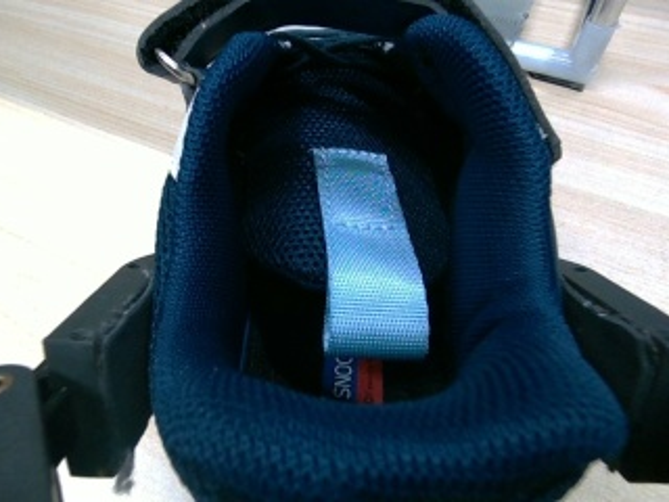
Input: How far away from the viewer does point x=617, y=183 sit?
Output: 17.9 centimetres
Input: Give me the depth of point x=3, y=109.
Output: 21.2 centimetres
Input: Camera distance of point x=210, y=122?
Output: 7.0 centimetres
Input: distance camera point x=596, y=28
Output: 18.4 centimetres
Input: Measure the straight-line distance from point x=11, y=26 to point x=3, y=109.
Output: 7.2 centimetres
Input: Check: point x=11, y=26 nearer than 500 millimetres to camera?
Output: Yes
